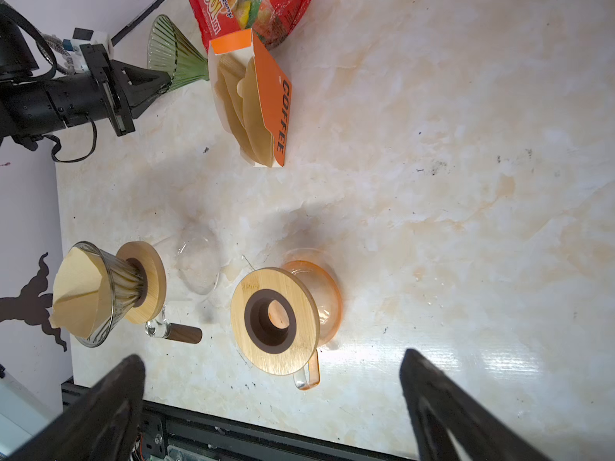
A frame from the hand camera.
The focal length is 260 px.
Would the tan paper coffee filter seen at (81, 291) have to move leftward in the picture to reach its centre?
Answer:
no
Would you agree or disagree that, from the camera's view, the tan paper coffee filter is not on the gripper's right?
Answer:
agree
